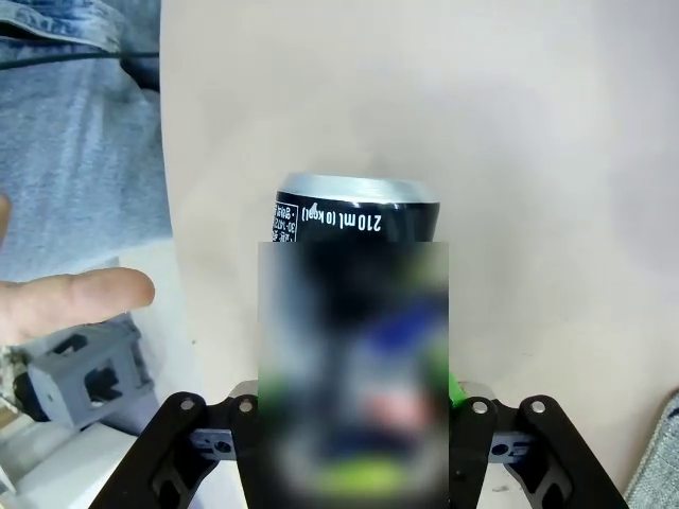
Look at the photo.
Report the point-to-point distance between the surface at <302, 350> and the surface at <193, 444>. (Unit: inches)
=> 1.8 in
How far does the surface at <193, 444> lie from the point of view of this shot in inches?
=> 3.9 in
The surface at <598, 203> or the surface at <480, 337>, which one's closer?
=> The surface at <598, 203>
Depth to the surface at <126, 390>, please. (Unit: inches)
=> 53.2 in
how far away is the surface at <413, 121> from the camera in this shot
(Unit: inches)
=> 5.5 in
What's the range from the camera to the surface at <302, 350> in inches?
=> 4.0 in
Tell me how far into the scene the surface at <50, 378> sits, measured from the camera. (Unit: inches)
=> 40.3 in
